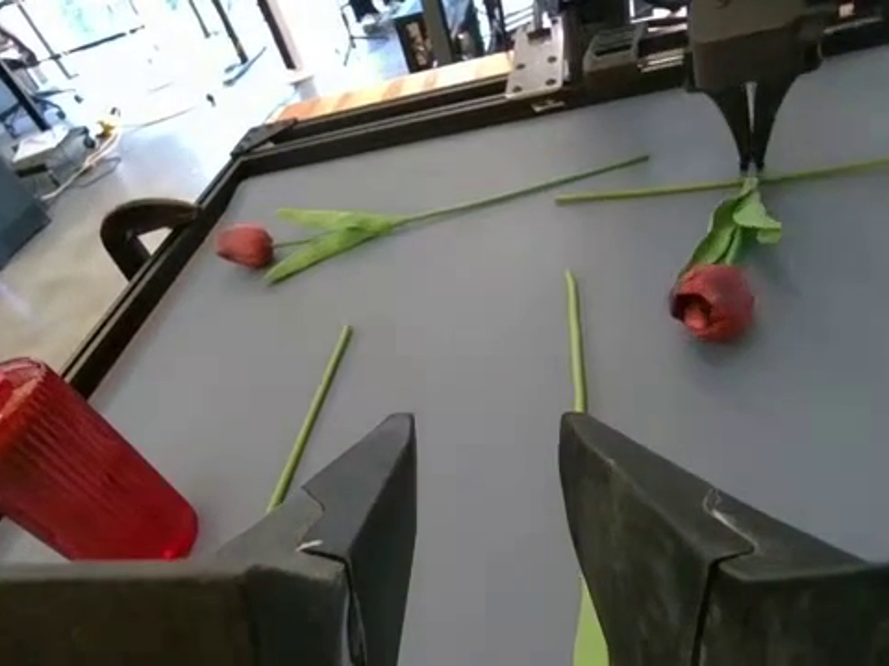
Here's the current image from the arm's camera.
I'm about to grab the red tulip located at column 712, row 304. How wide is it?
Approximately 3.8cm.
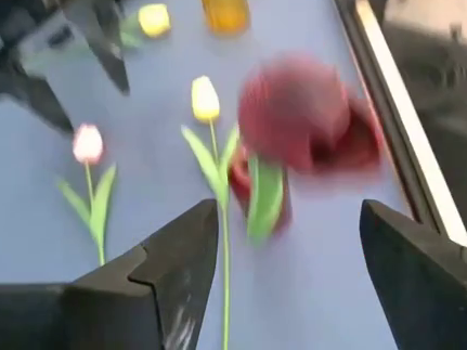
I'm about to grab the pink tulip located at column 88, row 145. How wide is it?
Approximately 3.4cm.
